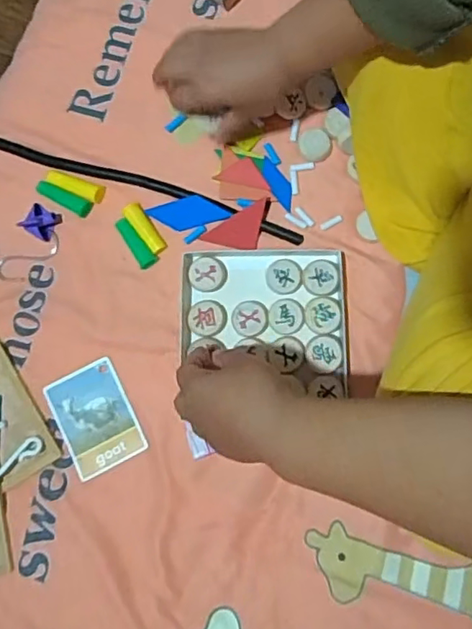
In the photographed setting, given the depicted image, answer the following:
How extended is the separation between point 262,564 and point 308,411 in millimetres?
274

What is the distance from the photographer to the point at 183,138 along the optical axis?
0.586 metres

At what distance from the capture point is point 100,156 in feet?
1.955

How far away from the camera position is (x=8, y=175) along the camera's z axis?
0.608m

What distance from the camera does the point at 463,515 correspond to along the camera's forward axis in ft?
1.003

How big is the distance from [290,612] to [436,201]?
41.0cm

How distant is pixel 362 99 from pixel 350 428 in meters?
0.305

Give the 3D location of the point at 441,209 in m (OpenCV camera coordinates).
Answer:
(0.196, -0.101, 0.489)

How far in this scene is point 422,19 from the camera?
35.0cm

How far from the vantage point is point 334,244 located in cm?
56.9

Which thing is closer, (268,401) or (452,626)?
(268,401)

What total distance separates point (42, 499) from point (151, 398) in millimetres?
135

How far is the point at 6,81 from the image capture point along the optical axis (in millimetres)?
612

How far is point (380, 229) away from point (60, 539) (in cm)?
42.5

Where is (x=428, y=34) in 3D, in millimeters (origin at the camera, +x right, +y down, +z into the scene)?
(144, -210, 364)

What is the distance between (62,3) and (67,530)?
21.94 inches

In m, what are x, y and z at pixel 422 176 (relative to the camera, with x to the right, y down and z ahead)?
(0.174, -0.129, 0.473)

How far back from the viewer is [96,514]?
0.596m

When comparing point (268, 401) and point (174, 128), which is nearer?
point (268, 401)

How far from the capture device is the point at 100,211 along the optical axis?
59.5cm
